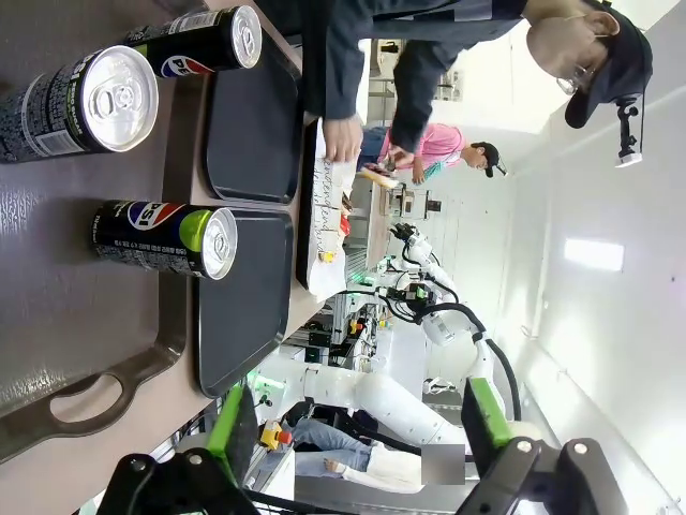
Give me the direct distance from the cans located at x=166, y=239 to the point at x=104, y=392. Measure in feet. Format: JSON -> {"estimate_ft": 0.5}
What is the Euclidean distance between the point at x=489, y=207 and the point at x=482, y=238, in feet? Format: JSON -> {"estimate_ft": 1.5}
I want to know how far the cans located at x=166, y=239 is from the camera. Measure in feet. Format: JSON -> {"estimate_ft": 0.8}
distance camera the point at x=489, y=207
Measure in feet. Format: JSON -> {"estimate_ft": 17.5}
the depth at the point at x=657, y=256, in feet? Format: JSON -> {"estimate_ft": 8.4}
Find the distance between the point at x=482, y=238 and the camera. Measure in feet. Format: JSON -> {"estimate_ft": 17.6}
The point at x=167, y=59 is how far from the camera, in feet? Format: JSON -> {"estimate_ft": 0.8}
For this image, is the camera closer to the point at x=557, y=261 or not, when compared with the point at x=104, y=392? Format: JSON -> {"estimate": false}
